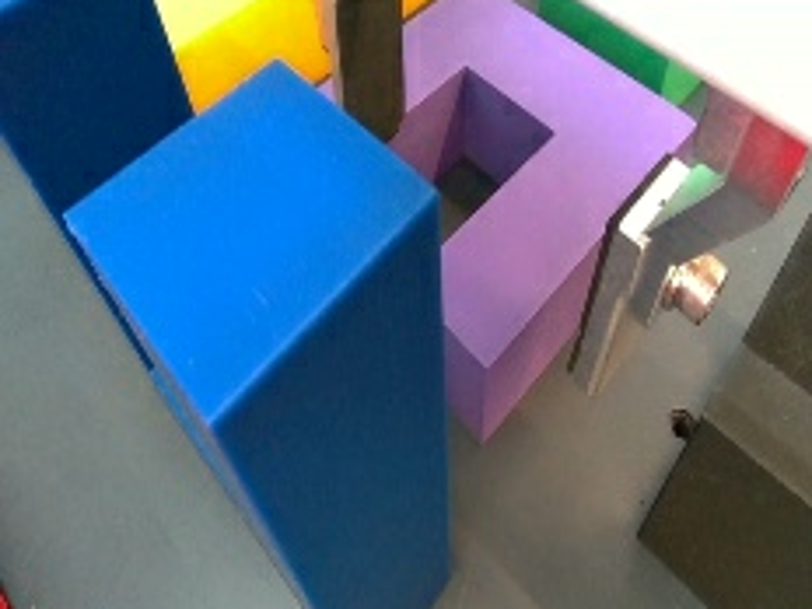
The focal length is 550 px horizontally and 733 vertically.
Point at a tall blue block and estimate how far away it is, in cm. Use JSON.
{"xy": [274, 264], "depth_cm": 5.6}
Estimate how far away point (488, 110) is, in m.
0.191
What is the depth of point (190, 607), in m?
0.140
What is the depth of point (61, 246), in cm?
19.8
